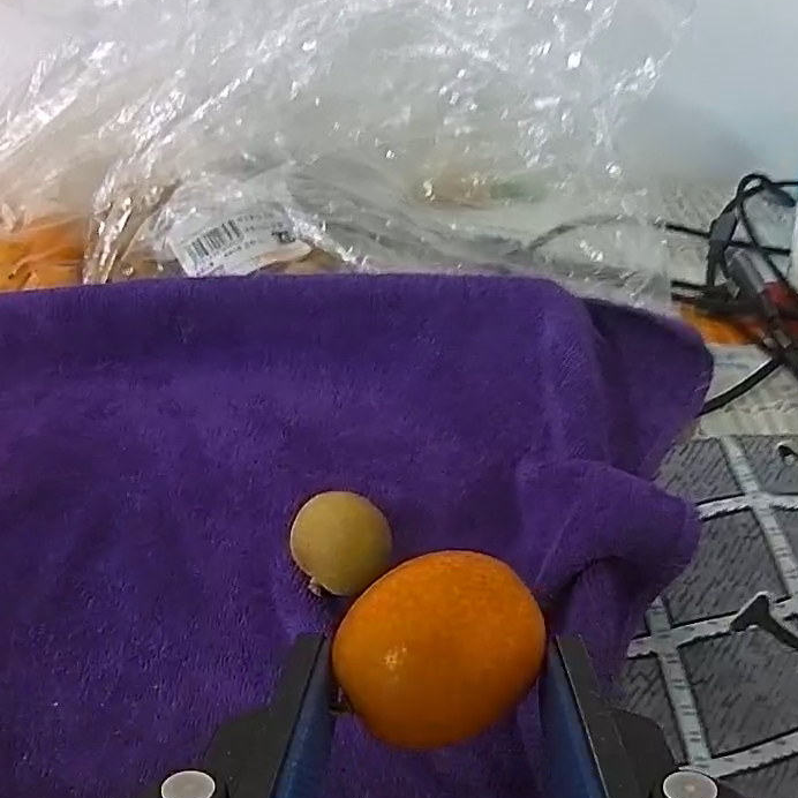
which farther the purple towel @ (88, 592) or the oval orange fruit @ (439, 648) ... The purple towel.
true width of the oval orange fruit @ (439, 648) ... 0.033 m.
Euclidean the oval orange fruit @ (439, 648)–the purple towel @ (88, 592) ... 0.140 m.
